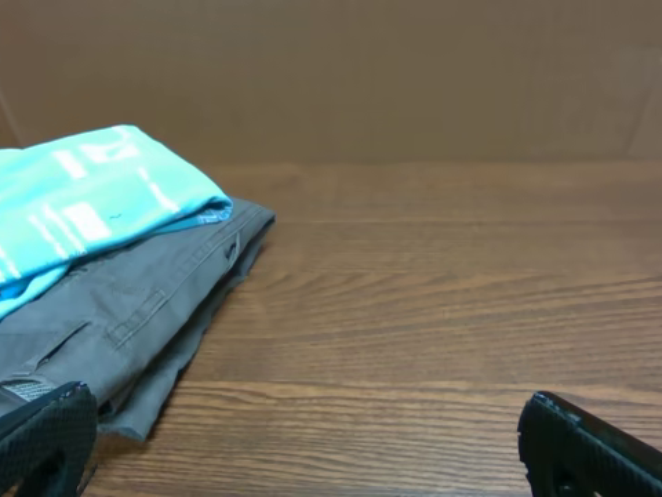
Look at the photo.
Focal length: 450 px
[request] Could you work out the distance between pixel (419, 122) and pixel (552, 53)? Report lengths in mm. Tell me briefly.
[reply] About 165 mm apart.
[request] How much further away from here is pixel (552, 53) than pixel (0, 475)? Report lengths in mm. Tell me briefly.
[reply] Close to 463 mm.
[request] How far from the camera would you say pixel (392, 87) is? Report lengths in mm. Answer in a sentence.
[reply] I'd say 551 mm.
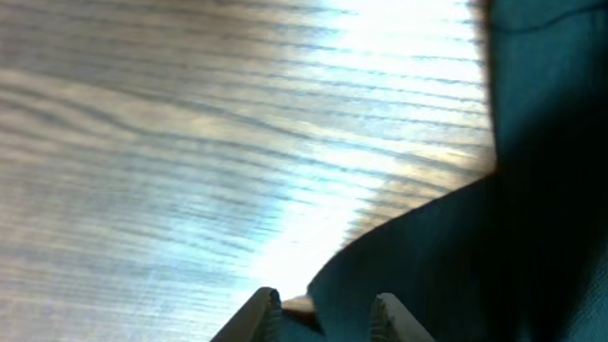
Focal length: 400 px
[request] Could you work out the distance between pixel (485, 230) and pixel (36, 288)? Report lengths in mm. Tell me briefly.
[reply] About 188 mm apart.
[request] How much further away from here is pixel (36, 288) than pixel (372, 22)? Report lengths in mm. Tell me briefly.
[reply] Close to 44 mm.
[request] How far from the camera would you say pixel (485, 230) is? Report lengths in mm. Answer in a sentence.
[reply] I'd say 159 mm.
